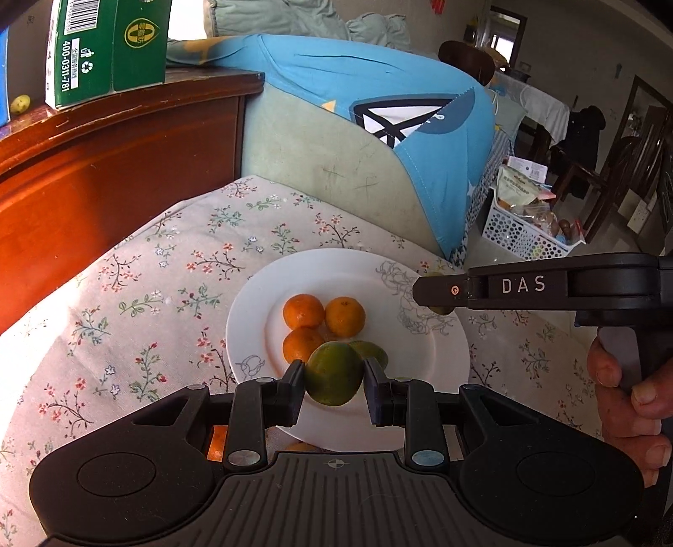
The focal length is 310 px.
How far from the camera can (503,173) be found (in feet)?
3.230

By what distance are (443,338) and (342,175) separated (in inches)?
9.12

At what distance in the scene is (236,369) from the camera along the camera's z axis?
210 mm

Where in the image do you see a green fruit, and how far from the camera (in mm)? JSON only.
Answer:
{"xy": [334, 372], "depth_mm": 141}

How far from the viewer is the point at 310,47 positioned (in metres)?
0.297

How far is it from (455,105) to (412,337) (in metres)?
0.236

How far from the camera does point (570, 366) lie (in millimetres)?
279

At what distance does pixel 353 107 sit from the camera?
0.313 meters

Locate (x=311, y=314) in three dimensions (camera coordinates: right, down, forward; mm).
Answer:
(-20, 18, 241)

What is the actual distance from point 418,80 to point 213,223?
27.8 centimetres

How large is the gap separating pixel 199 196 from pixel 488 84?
2.077 meters

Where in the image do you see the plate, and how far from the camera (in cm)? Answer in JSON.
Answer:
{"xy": [428, 361], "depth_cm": 25.3}

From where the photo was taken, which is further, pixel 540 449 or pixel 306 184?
pixel 306 184

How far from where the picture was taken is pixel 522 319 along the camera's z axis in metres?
0.315

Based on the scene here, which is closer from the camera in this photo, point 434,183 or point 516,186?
point 434,183

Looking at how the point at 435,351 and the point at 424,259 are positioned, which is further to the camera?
the point at 424,259

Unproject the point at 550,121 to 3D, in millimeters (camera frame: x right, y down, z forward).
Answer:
(1497, -1192, 1592)

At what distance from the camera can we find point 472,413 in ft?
0.254

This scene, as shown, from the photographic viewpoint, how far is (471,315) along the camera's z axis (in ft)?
1.010
